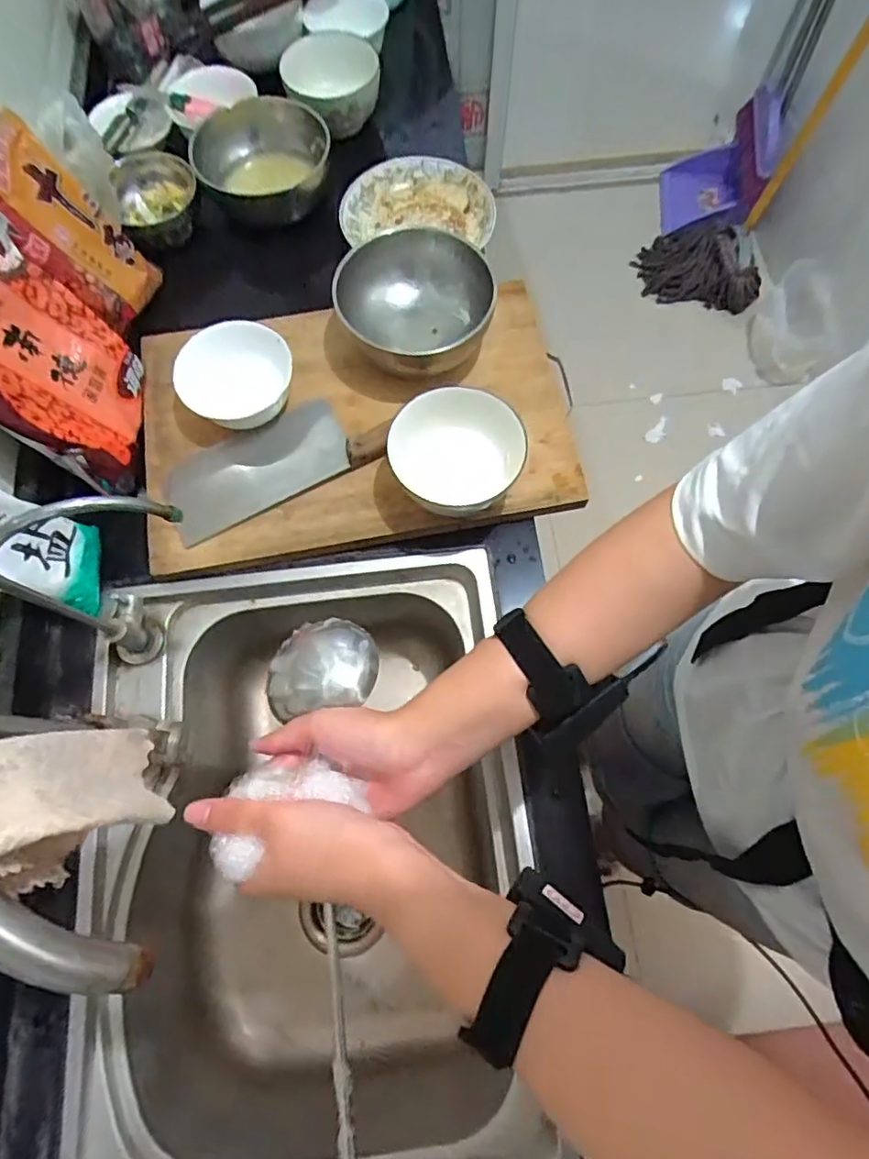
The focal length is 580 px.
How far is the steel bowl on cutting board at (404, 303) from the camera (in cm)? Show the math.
Edge pixels: (331, 296), (496, 296)
Actual span: about 18.4 cm
Span in the image = 496 - 331 = 165 px
Distance = focal length * actual span / span in the image = 580 * 18.4 / 165 = 64.7 cm
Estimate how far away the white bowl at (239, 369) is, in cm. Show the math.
Edge pixels: (172, 375), (292, 375)
Actual span: about 13.1 cm
Span in the image = 292 - 172 = 120 px
Distance = focal length * actual span / span in the image = 580 * 13.1 / 120 = 63.3 cm
